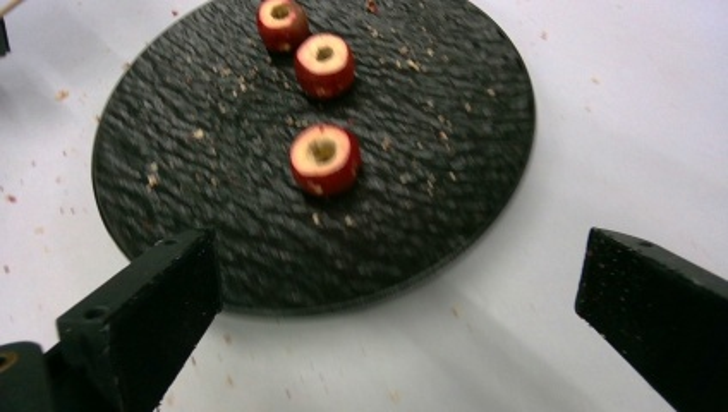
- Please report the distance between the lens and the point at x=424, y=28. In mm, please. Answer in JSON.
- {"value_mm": 205}
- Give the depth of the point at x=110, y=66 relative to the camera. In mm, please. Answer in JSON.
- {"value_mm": 240}
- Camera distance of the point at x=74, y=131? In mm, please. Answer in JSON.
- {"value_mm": 215}
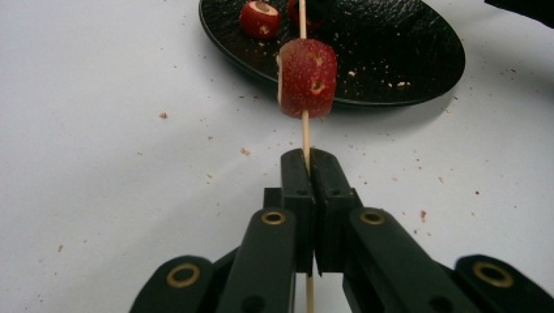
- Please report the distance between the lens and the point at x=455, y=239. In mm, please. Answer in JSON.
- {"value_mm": 144}
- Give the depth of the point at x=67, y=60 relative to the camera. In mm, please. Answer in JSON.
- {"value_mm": 186}
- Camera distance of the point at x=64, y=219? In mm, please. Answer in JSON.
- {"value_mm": 125}
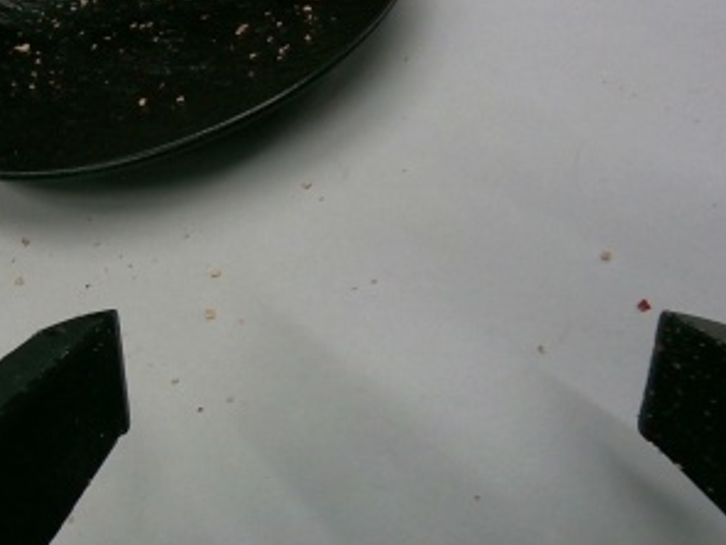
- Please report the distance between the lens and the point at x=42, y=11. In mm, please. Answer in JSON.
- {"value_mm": 228}
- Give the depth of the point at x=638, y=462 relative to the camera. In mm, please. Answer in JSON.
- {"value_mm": 108}
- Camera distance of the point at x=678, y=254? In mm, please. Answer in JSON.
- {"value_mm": 134}
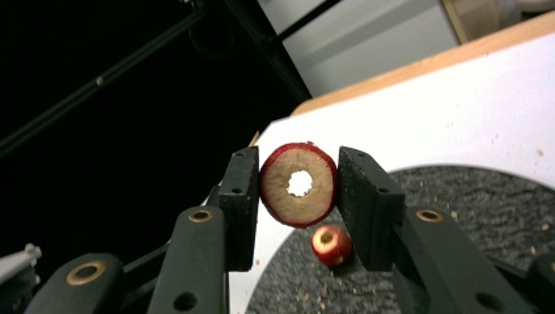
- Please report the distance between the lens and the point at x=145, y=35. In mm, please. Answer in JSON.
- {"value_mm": 1239}
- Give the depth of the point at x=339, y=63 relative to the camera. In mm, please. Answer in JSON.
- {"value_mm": 1647}
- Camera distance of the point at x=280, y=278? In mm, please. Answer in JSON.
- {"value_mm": 224}
